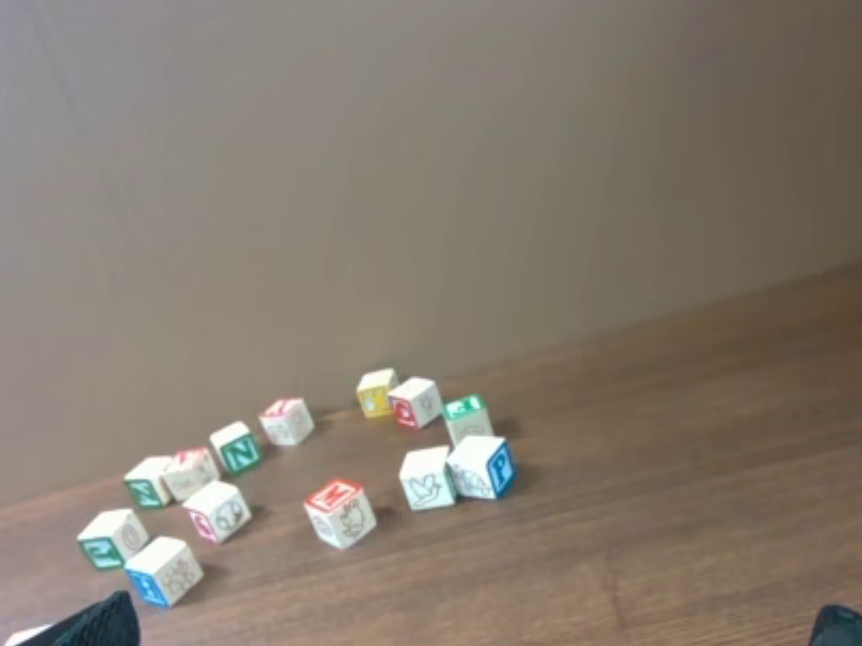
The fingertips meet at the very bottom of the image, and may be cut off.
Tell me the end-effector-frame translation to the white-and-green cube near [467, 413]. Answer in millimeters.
left by 7 mm, down by 157 mm, forward by 375 mm
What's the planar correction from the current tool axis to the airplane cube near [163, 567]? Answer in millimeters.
left by 196 mm, down by 214 mm
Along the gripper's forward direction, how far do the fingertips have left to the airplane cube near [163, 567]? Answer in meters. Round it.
0.27 m
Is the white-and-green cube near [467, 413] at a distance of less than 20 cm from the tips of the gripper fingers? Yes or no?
no
